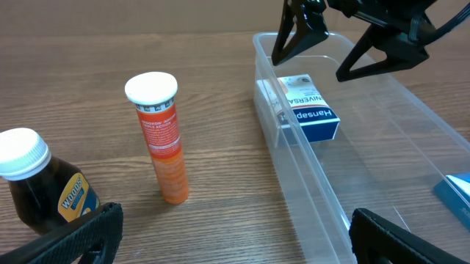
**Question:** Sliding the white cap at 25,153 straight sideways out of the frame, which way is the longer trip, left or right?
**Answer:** Right

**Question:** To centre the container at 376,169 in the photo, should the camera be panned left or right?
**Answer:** Right

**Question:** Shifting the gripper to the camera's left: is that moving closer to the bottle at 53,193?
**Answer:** Yes

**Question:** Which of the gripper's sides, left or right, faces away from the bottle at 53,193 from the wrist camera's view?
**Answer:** Right

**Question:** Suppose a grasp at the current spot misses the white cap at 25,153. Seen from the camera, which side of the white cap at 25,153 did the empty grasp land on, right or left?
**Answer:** Right

